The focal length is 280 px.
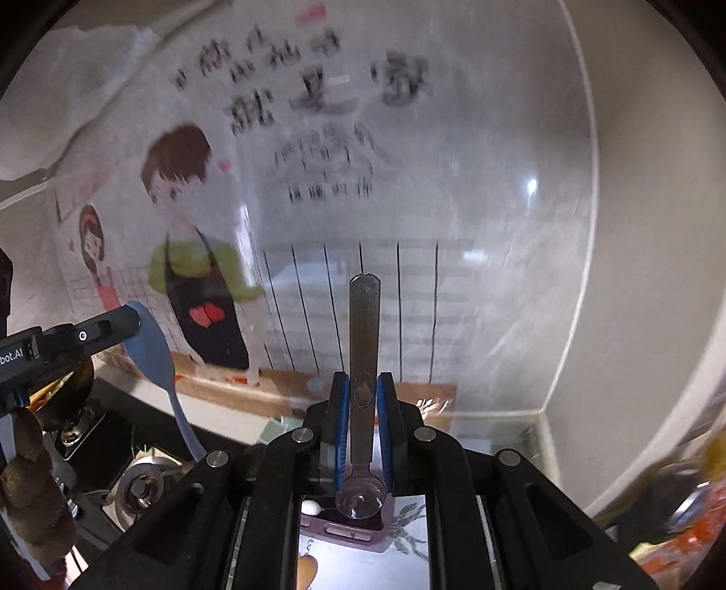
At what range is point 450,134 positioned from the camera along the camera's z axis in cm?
22.1

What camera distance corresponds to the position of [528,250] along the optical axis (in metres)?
0.26

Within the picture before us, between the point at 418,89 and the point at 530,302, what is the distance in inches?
10.20

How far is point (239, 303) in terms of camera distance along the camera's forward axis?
37.7 cm

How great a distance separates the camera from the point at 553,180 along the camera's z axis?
21.3 centimetres

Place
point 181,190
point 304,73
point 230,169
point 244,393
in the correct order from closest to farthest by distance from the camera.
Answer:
point 304,73, point 230,169, point 181,190, point 244,393

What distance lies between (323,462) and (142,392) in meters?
0.76

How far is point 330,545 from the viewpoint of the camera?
26.2 cm

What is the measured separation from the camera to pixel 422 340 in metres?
0.34

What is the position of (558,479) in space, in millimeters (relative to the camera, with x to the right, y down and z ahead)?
(252, 221, 241)

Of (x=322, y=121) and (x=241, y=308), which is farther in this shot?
(x=241, y=308)

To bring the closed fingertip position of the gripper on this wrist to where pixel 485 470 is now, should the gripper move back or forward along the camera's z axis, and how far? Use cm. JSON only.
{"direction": "back", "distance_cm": 6.4}

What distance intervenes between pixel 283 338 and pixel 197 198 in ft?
0.77

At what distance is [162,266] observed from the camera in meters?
0.38

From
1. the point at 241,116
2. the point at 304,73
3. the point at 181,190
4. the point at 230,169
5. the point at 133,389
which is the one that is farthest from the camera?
the point at 133,389

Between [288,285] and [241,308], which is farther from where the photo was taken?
[241,308]

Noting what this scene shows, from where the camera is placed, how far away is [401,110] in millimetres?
219

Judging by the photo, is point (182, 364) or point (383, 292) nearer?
point (383, 292)

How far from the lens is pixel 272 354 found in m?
0.41

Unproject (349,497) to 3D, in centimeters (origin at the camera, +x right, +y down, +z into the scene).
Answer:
(-0.5, 7.7, 9.5)

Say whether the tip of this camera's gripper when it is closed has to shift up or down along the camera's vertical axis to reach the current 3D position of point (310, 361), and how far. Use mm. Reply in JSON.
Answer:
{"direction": "down", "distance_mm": 40}

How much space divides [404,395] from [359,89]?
389 millimetres

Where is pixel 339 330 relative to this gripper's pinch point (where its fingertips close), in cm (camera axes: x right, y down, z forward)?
(-3.0, -0.8, 22.8)

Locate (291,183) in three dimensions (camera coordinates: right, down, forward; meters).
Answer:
(-0.078, -0.138, 0.279)

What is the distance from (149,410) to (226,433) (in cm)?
24.8

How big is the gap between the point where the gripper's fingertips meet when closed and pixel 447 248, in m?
0.20

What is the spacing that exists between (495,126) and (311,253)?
0.24 metres
